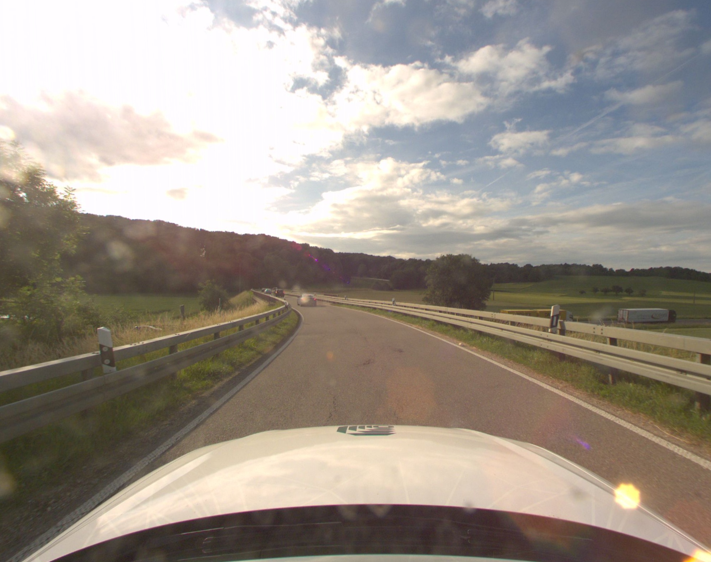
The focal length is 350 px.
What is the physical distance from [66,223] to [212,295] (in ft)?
238

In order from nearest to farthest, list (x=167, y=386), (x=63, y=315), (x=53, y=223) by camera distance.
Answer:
(x=167, y=386) < (x=53, y=223) < (x=63, y=315)

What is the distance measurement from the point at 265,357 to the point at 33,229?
679 cm

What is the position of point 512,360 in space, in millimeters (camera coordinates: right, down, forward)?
(3336, 1655, 7233)

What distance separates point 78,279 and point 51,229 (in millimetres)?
2757

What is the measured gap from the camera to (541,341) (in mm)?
6749

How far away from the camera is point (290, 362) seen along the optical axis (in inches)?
322

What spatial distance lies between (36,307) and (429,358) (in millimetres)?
12388

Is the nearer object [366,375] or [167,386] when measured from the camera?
[167,386]

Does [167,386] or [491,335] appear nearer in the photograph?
[167,386]

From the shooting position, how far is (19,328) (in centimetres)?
1067

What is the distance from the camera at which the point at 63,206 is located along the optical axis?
10.0m

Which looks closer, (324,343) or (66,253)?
(324,343)

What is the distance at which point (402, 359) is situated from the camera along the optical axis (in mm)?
7989

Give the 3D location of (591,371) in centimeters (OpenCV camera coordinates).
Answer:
(378, 143, 545)

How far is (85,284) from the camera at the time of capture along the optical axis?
40.3 feet

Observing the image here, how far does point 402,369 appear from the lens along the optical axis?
22.6 ft

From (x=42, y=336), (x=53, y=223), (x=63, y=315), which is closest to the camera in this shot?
(x=53, y=223)

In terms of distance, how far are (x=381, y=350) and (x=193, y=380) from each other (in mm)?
4771

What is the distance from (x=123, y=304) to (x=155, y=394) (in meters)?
8.49

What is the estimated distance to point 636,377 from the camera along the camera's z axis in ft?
16.1

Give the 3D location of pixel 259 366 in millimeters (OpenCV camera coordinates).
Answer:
(-2175, 1926, 7935)

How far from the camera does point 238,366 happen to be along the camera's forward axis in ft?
25.6
